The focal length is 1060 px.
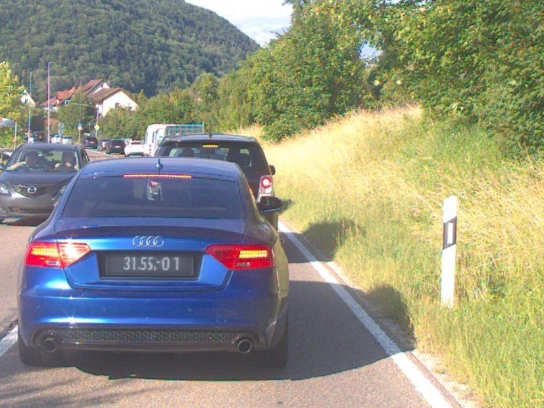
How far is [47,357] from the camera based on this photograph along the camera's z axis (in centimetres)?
675

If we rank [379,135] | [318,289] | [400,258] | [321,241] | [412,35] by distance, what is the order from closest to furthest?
[318,289] < [400,258] < [321,241] < [412,35] < [379,135]

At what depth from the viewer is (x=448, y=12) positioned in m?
23.1

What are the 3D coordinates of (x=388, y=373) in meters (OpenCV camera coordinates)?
(0.78, 1.09, 7.26)

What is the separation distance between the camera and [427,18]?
88.9ft

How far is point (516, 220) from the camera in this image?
1283cm

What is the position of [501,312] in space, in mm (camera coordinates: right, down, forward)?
(1879, 847, 8792)

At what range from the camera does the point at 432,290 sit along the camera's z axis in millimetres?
10847

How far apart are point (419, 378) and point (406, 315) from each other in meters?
2.35

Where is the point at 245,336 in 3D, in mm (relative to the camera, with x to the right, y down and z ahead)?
(-163, 762, 6493)

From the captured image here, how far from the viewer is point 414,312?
943cm

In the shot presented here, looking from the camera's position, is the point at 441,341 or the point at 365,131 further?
the point at 365,131

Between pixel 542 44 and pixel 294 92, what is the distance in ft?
124

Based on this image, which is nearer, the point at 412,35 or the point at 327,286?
the point at 327,286

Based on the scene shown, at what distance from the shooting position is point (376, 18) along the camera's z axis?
2662 centimetres

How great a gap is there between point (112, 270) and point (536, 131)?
12636 millimetres

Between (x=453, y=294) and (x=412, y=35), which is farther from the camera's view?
(x=412, y=35)

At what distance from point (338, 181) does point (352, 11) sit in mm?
4858

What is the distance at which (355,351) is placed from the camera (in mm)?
7936

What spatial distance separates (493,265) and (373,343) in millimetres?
2727

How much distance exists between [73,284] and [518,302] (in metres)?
4.39

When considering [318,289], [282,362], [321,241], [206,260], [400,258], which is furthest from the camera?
[321,241]

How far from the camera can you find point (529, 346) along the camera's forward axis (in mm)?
7253
